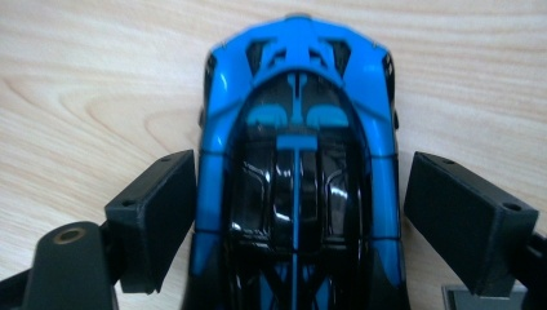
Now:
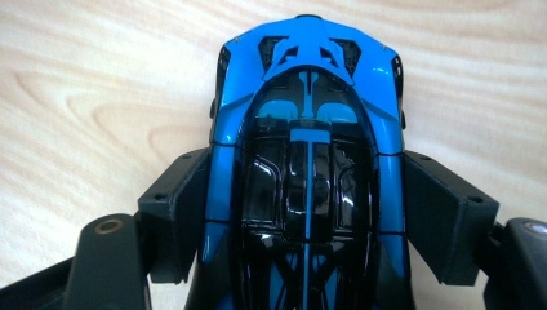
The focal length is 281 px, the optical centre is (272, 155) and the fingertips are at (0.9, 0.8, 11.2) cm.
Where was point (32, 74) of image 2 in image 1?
[22, 77]
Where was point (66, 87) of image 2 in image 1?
[57, 85]
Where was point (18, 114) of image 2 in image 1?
[10, 117]
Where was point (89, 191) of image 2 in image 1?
[89, 184]
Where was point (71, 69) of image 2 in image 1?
[60, 68]
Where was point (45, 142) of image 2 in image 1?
[40, 141]
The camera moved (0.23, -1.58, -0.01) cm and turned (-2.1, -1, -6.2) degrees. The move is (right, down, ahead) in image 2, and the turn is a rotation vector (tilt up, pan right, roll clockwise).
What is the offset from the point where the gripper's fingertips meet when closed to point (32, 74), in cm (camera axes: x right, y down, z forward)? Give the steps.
Same point in image 1: (22, 77)
Lens distortion: small
With the camera's turn undone = (22, 77) rotated by (2.1, 1, 6.2) degrees = (38, 41)
Shift in y = 41 - 74 = -33 px
Pixels from centre = 41 - 155 = -114 px
Depth = (focal length · move down - pixels from centre · move ahead) / shift = (281 · (-1.58) - (-114) · (-0.01)) / (-33) = (-443.98 - 1.14) / (-33) = -445.12 / (-33) = 13.5 cm
Right of the camera = (x - centre x) · depth / focal length = (32 - 272) · 13.5 / 281 = -11.5 cm
Down from the camera = (y - centre y) · depth / focal length = (74 - 155) · 13.5 / 281 = -3.9 cm
From the fingertips = (right, down, depth) - fingertips = (-11.5, -3.9, 13.5) - (0.9, 0.8, 11.2) = (-12.4, -4.7, 2.3) cm
Is that point where the fingertips would close? no
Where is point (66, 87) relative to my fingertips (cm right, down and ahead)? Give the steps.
Same point in image 1: (57, 85)
Lens distortion: small
With the camera's turn undone = (57, 85) rotated by (2.1, 1, 6.2) degrees = (72, 52)
Shift in y = 52 - 87 = -35 px
Pixels from centre = 52 - 155 = -103 px
Depth = (focal length · move down - pixels from centre · move ahead) / shift = (281 · (-1.58) - (-103) · (-0.01)) / (-35) = (-443.98 - 1.03) / (-35) = -445.01 / (-35) = 12.7 cm
Right of the camera = (x - centre x) · depth / focal length = (66 - 272) · 12.7 / 281 = -9.3 cm
Down from the camera = (y - centre y) · depth / focal length = (87 - 155) · 12.7 / 281 = -3.1 cm
From the fingertips = (right, down, depth) - fingertips = (-9.3, -3.1, 12.7) - (0.9, 0.8, 11.2) = (-10.2, -3.9, 1.5) cm
Is that point where the fingertips would close? no
